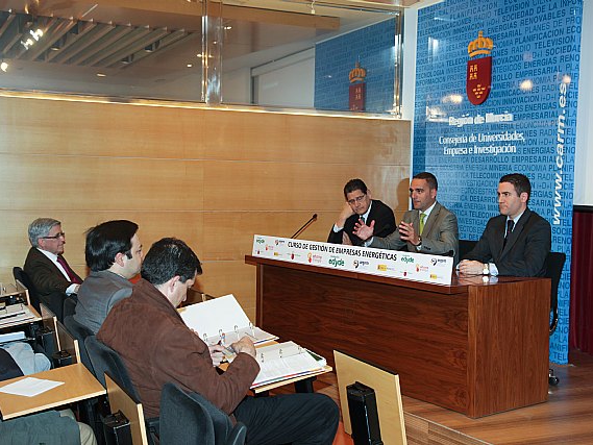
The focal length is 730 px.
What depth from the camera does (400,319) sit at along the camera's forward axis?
4.67 metres

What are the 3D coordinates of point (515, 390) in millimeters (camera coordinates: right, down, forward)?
(1307, 1002, 4366)

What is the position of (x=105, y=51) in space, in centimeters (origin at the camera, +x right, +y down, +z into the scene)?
(-180, -162, 693)

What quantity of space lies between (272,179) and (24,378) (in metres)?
4.59

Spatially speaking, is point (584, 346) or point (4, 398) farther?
point (584, 346)

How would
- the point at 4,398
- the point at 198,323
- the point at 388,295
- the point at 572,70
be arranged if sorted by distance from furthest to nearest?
the point at 572,70, the point at 388,295, the point at 198,323, the point at 4,398

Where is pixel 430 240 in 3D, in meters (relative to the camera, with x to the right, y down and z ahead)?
(1.04, 0.14, 5.66)

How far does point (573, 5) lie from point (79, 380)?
194 inches

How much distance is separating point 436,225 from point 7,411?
150 inches

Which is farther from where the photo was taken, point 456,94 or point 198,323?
point 456,94

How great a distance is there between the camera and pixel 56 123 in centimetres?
662

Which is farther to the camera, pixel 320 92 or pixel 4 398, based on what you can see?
pixel 320 92

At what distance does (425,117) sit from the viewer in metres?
7.80

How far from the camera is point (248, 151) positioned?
7.40m

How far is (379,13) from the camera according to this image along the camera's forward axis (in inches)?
316

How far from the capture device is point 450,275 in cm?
414

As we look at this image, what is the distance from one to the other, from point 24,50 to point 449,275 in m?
4.51

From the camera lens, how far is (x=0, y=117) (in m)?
6.43

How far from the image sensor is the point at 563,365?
5.88 m

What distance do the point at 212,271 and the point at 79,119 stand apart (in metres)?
1.92

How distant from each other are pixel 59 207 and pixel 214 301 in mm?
3168

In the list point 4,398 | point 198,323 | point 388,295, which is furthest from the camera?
point 388,295

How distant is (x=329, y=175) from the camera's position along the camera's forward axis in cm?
780
